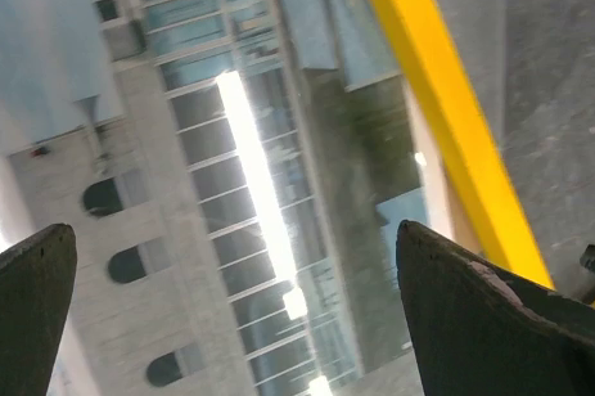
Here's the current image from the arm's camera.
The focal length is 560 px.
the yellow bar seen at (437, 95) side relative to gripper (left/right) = Right
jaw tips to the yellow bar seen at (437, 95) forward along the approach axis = 0.123 m
